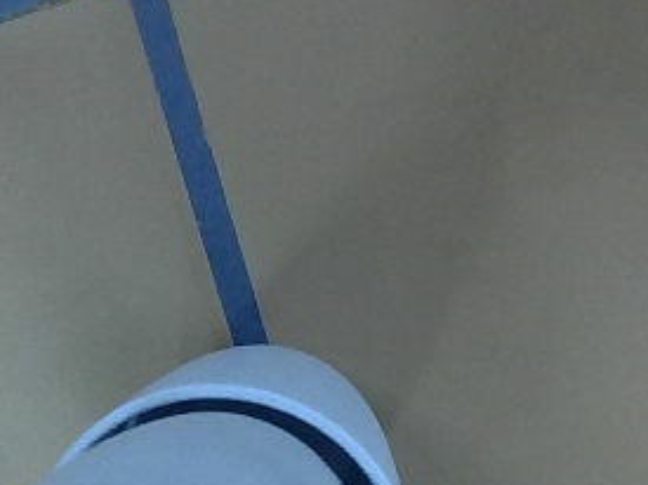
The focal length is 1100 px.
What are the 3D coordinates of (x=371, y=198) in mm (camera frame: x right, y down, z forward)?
(13, -12, 307)

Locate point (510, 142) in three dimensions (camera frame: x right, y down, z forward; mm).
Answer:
(51, -27, 303)

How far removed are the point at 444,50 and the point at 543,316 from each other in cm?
7.8

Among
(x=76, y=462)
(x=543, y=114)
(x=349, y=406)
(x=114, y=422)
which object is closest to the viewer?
(x=76, y=462)

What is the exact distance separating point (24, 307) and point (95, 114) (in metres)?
0.06

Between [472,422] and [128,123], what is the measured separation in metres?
0.13

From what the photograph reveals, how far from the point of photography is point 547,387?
12.14 inches

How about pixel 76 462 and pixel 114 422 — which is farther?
pixel 114 422

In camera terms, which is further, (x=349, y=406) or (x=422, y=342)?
(x=422, y=342)

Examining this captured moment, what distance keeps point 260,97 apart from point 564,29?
0.08m

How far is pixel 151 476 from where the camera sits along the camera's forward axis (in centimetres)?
15.9

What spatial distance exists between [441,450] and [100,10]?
0.512 feet

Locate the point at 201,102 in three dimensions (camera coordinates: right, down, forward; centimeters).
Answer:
(-3.4, -3.8, 30.9)

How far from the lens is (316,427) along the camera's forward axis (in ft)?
0.87

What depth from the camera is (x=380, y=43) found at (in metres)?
0.30

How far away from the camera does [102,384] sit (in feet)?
1.04

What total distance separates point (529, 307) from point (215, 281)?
0.09 metres

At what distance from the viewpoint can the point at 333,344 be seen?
1.024 feet

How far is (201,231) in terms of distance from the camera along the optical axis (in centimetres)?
31.2

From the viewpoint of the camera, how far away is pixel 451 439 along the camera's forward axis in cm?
31.2

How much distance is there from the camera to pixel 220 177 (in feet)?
1.02

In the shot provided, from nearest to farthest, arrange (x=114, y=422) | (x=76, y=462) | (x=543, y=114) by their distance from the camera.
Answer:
(x=76, y=462) < (x=114, y=422) < (x=543, y=114)

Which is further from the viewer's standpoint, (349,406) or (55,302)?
(55,302)
